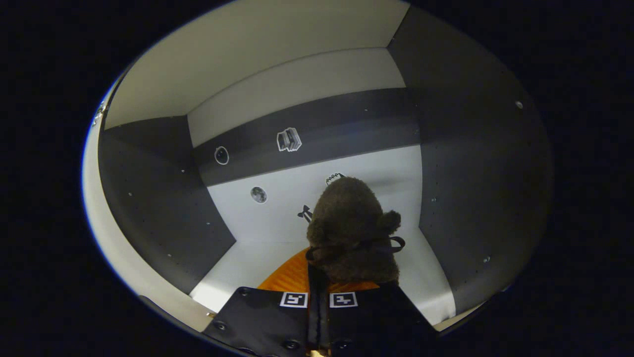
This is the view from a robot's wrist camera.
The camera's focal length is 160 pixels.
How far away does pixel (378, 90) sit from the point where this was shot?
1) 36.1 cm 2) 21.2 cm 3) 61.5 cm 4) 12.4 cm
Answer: 2) 21.2 cm
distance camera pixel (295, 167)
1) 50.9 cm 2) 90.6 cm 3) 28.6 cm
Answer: 3) 28.6 cm
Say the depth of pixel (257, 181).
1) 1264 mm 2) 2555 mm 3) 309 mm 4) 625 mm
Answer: 3) 309 mm
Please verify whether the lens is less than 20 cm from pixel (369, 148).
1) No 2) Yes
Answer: 1) No
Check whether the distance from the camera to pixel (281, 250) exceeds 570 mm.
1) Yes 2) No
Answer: 2) No
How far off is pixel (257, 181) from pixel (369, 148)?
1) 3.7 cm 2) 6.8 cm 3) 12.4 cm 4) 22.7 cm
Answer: 4) 22.7 cm
